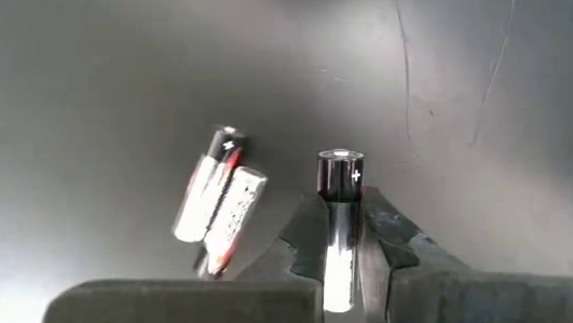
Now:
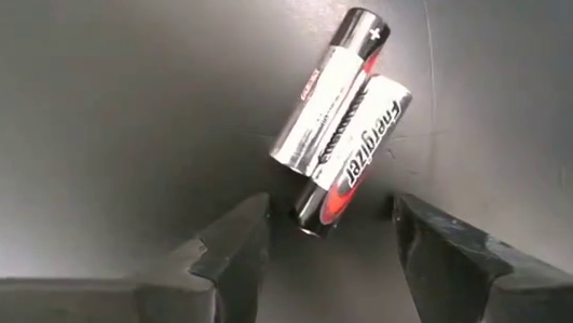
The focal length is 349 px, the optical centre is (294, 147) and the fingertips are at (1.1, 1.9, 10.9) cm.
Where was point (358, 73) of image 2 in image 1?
[223, 170]
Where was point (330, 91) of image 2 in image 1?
[199, 187]
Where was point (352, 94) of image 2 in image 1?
[222, 182]
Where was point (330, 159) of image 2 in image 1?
[210, 229]
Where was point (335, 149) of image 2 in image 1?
[212, 223]
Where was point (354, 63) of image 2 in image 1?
[214, 166]
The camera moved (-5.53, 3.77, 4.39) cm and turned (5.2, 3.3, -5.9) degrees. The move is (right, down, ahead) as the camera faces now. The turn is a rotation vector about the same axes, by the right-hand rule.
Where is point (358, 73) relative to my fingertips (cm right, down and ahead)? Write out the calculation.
Same point in image 1: (223, 170)
Lens distortion: small
Corrected for the turn = (223, 170) rotated by (-5.2, -3.3, 5.9) degrees = (197, 194)
Shift in x = 197 - 358 = -161 px
Pixels from centre = 197 - 294 = -97 px
Depth = (focal length × move right - pixels from centre × move ahead) / shift = (349 × (-5.53) - (-97) × 4.39) / (-161) = (-1929.97 - (-425.83)) / (-161) = -1504.14 / (-161) = 9.3 cm
Right of the camera = (x - centre x) × depth / focal length = (358 - 294) × 9.3 / 349 = 1.7 cm
Down from the camera = (y - centre y) × depth / focal length = (73 - 147) × 9.3 / 349 = -2.0 cm
Offset = (right, down, depth) - fingertips = (1.7, -2.0, 9.3) - (1.1, 1.9, 10.9) = (0.6, -3.9, -1.6) cm
Is that point where the fingertips would close? no
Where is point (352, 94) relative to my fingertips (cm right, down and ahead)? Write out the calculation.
Same point in image 1: (222, 182)
Lens distortion: small
Corrected for the turn = (222, 182) rotated by (-5.2, -3.3, 5.9) degrees = (195, 206)
Shift in x = 195 - 352 = -157 px
Pixels from centre = 195 - 294 = -99 px
Depth = (focal length × move right - pixels from centre × move ahead) / shift = (349 × (-5.53) - (-99) × 4.39) / (-157) = (-1929.97 - (-434.61)) / (-157) = -1495.36 / (-157) = 9.5 cm
Right of the camera = (x - centre x) × depth / focal length = (352 - 294) × 9.5 / 349 = 1.6 cm
Down from the camera = (y - centre y) × depth / focal length = (94 - 147) × 9.5 / 349 = -1.4 cm
Offset = (right, down, depth) - fingertips = (1.6, -1.4, 9.5) - (1.1, 1.9, 10.9) = (0.5, -3.3, -1.4) cm
Is that point where the fingertips would close? no
